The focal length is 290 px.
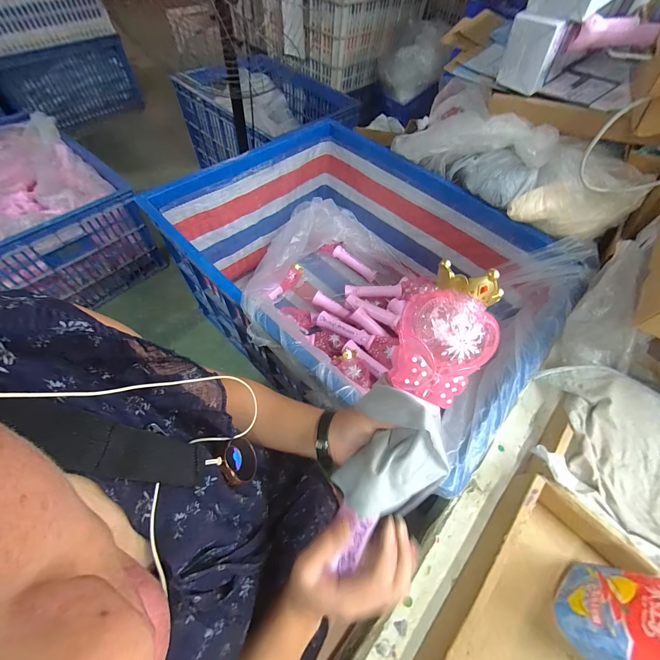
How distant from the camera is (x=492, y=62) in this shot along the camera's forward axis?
0.671 meters

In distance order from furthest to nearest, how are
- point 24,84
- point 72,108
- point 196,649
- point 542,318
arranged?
point 72,108 > point 24,84 > point 542,318 > point 196,649

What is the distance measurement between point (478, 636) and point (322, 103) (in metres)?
2.156

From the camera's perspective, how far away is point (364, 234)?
3.279ft

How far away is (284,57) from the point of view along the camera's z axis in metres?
1.691

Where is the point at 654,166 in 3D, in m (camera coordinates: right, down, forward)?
(0.616, -0.311, 0.559)

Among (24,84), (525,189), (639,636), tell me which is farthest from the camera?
(24,84)

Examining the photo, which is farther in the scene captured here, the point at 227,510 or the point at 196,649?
the point at 227,510

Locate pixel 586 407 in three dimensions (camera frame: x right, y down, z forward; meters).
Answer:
(0.374, 0.113, 0.430)

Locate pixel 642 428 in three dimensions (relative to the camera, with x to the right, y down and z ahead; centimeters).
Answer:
(44.0, 14.0, 41.5)

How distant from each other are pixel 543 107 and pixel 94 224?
1.411 meters

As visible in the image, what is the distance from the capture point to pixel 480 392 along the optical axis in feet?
1.605

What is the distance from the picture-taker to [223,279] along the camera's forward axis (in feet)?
1.802

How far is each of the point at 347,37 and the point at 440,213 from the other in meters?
1.384

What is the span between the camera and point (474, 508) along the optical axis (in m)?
0.406

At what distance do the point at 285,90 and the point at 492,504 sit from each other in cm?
218.9

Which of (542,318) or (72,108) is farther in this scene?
(72,108)

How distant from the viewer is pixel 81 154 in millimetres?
1232

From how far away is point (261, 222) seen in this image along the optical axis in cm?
92.7

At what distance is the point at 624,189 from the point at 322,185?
0.774m

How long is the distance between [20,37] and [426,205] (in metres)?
2.324

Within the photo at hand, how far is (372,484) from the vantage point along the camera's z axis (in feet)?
0.853

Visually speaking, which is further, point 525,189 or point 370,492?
point 525,189
